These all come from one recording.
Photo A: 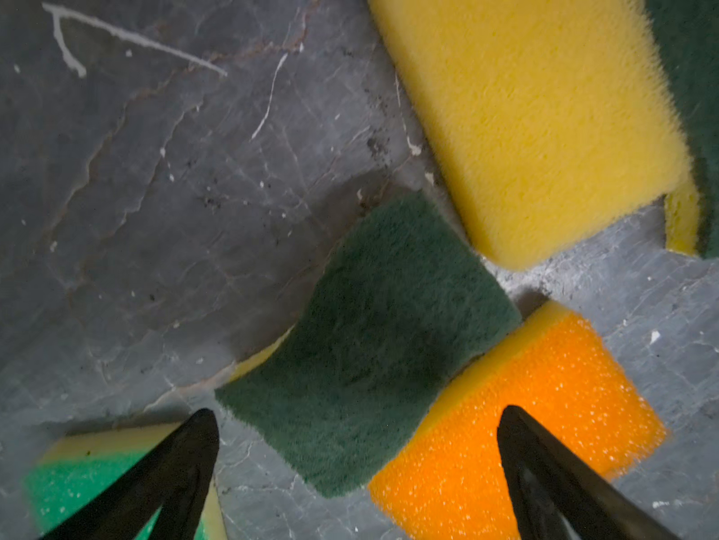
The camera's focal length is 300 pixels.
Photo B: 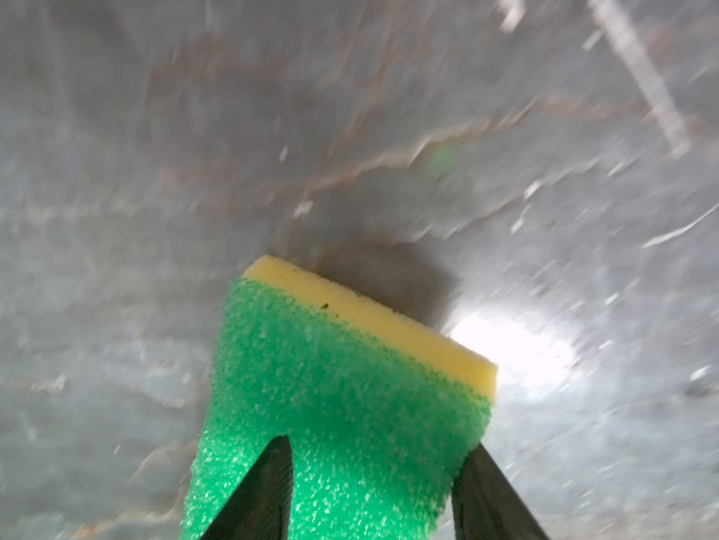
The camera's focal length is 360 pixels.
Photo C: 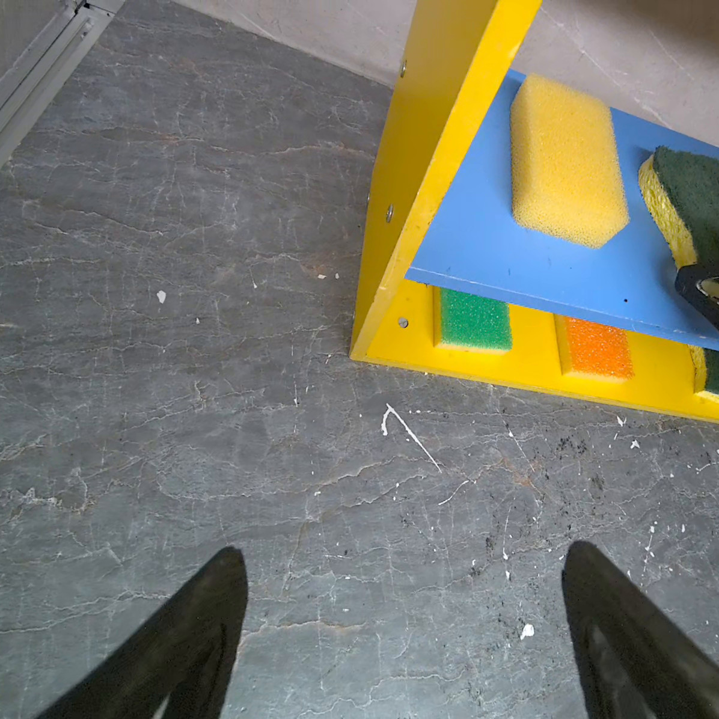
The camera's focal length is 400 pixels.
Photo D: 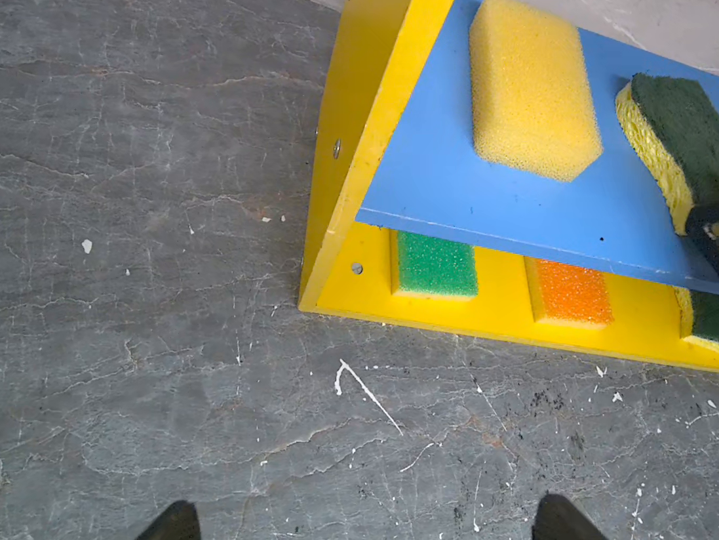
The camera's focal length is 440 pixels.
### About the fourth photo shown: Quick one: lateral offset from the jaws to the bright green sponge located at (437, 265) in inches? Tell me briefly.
My estimate is 2.3 inches right.

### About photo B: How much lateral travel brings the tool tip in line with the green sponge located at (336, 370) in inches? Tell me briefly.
About 0.3 inches left.

